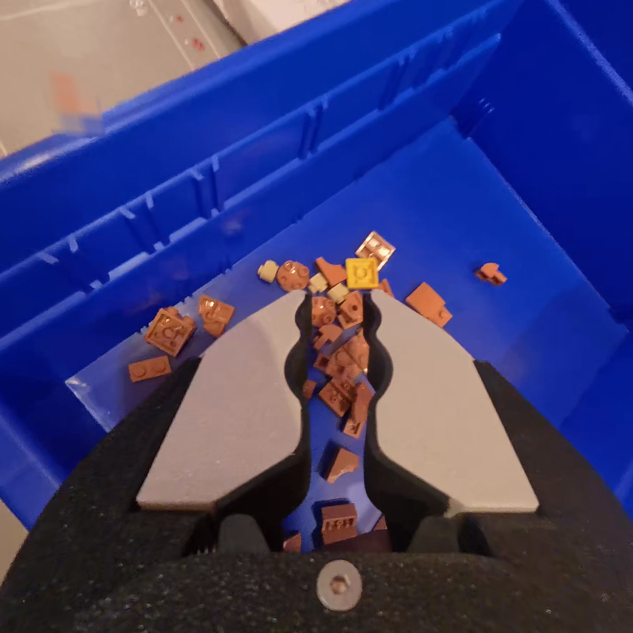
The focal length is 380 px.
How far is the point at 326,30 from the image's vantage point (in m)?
0.11

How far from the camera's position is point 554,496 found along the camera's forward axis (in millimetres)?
62

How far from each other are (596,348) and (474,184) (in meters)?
0.13

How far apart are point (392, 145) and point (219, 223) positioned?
0.391ft

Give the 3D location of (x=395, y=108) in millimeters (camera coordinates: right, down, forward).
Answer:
(37, -95, 174)

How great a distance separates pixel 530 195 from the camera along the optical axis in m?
0.23

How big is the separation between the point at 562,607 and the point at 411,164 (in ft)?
0.74

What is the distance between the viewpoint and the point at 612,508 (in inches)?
2.35

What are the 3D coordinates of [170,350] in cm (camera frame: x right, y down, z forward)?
(-6.4, 1.5, 17.3)

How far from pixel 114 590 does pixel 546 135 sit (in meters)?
0.26

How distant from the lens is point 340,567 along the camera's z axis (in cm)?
5.1

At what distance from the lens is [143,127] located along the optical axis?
94mm

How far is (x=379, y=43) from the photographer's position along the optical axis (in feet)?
0.43

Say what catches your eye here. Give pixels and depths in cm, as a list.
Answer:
- blue bin (597, 163): 19.3 cm
- yellow square plate (360, 274): 20.0 cm

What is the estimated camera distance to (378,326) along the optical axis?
106 millimetres
